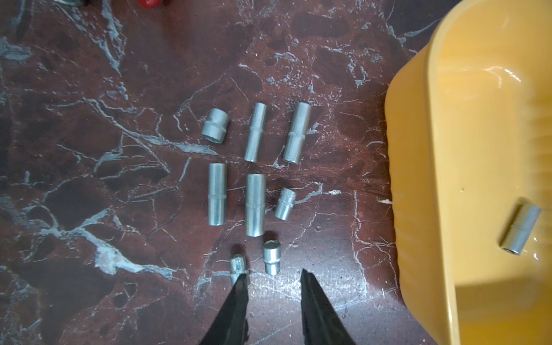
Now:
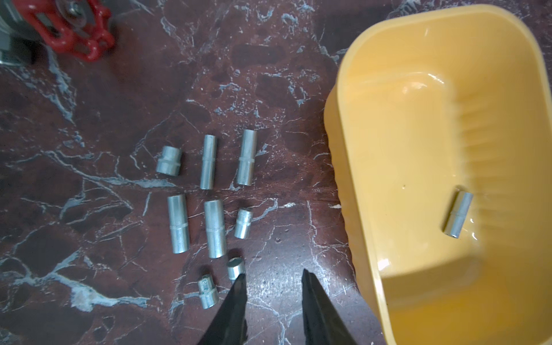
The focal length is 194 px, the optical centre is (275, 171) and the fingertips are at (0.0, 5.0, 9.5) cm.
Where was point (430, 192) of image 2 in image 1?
[489, 200]
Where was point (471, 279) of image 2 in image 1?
[526, 303]
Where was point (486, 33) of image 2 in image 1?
out of view
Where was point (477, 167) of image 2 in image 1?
[546, 180]
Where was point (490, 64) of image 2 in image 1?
out of view
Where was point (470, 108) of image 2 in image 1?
[547, 112]
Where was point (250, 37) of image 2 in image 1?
[314, 6]
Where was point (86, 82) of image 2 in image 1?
[138, 31]
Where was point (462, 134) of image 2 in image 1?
[535, 141]
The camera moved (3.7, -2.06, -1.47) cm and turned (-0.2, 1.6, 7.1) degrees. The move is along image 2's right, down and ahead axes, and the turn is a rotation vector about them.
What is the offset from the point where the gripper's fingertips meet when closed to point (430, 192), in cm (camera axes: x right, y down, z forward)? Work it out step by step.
In image 1: (489, 200)
Lens distortion: small
Without the rotation = (489, 200) rotated by (0.2, -1.6, -7.1) degrees = (479, 173)
Parallax in x = 479 - 430 = 49 px
Pixels from centre = 479 - 275 = 204 px
Depth = (focal length * move right - pixels from centre * move ahead) / parallax = (194 * 3.7 - 204 * (-1.47)) / 49 = (717.8 - (-299.88)) / 49 = 1017.68 / 49 = 20.8 cm
Right of the camera: about 16.6 cm
Down from the camera: about 2.0 cm
Offset = (right, down, depth) - fingertips = (16.6, 2.0, 20.8) - (0.0, 5.0, 9.5) = (16.6, -3.0, 11.3) cm
If I closed now, would that point be between the fingertips? no
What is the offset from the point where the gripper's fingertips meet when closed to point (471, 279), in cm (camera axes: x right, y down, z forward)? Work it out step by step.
In image 1: (526, 303)
Lens distortion: small
Without the rotation = (526, 303) rotated by (0.2, -1.6, -7.1) degrees = (525, 267)
Parallax in x = 525 - 471 = 54 px
Pixels from centre = 525 - 275 = 250 px
Depth = (focal length * move right - pixels from centre * move ahead) / parallax = (194 * 3.7 - 250 * (-1.47)) / 54 = (717.8 - (-367.5)) / 54 = 1085.3 / 54 = 20.1 cm
Right of the camera: about 20.4 cm
Down from the camera: about 10.5 cm
Offset = (right, down, depth) - fingertips = (20.4, 10.5, 20.1) - (0.0, 5.0, 9.5) = (20.4, 5.5, 10.6) cm
If I closed now, would that point be between the fingertips? no
